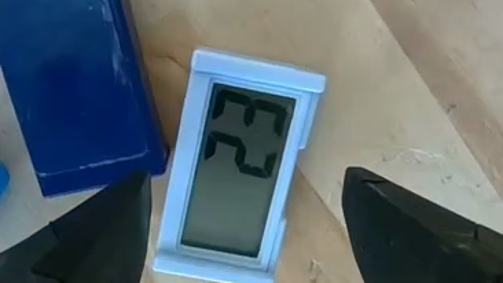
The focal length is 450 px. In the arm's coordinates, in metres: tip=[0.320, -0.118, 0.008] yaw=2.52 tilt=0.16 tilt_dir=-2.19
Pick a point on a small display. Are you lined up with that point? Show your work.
Small display: at (239, 165)
Where the gripper would land: (247, 169)
Offset right in the image ≈ -0.002 m
Offset up in the image ≈ 0.001 m
Image right, in the arm's axes = (cos(yaw), sin(yaw)) = (cos(2.52), sin(2.52)) = (-0.813, 0.582)
Image up, in the arm's axes = (-sin(yaw), cos(yaw)) = (-0.582, -0.813)
Move = offset right × image right + offset up × image up = -0.002 × (-0.813, 0.582) + 0.001 × (-0.582, -0.813) = (0.001, -0.002) m
Goal = tip + move = (0.320, -0.118) + (0.001, -0.002) = (0.321, -0.120) m
Distance to move = √(0.001² + (-0.002)²) = 0.002 m
Lined up (within 0.02 m)? 0.002 < 0.02, so yes
